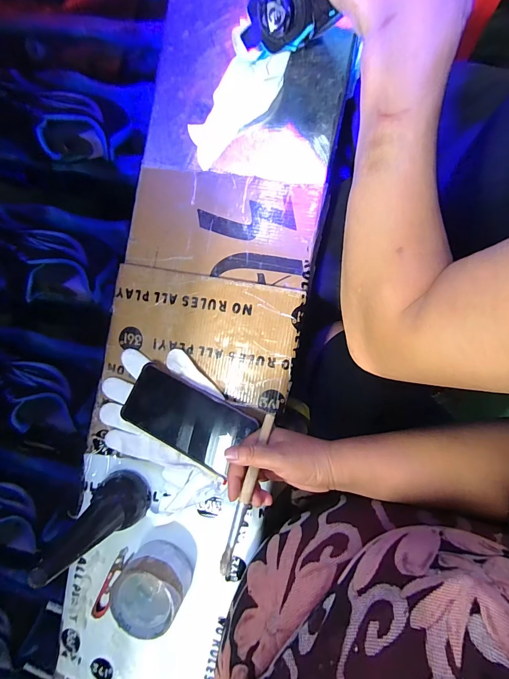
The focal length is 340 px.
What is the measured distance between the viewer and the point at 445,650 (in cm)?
17.6

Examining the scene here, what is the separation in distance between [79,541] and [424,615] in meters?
0.330

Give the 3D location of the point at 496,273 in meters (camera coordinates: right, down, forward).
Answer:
(0.133, -0.036, 0.185)

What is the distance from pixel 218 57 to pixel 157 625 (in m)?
0.697

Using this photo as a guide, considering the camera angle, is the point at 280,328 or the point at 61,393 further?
the point at 61,393

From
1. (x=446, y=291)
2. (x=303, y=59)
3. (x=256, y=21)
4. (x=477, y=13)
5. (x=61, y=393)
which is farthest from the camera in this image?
(x=477, y=13)

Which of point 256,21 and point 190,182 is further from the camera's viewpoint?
point 190,182

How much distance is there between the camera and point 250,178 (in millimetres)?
410

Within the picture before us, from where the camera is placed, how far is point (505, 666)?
0.153m

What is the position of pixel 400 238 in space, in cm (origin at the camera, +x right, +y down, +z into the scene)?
(10.1, -7.0, 23.3)

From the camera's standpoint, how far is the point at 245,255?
415 mm

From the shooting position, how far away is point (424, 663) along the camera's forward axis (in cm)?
17.6

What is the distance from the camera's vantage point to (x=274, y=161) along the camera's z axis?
409 millimetres

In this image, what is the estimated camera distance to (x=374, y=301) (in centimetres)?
24.5

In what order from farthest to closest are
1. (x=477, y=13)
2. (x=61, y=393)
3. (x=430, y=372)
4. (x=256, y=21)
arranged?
(x=477, y=13) → (x=61, y=393) → (x=256, y=21) → (x=430, y=372)

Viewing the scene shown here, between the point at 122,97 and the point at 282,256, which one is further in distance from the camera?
the point at 122,97

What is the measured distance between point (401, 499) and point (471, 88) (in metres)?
0.566

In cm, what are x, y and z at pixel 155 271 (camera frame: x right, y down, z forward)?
(-12.8, -8.8, 43.4)

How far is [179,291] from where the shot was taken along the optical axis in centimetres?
42.8

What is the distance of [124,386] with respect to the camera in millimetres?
442

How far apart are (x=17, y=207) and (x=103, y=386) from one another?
0.977ft

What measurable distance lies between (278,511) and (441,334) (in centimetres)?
41.3

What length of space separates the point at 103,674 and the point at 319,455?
1.516ft
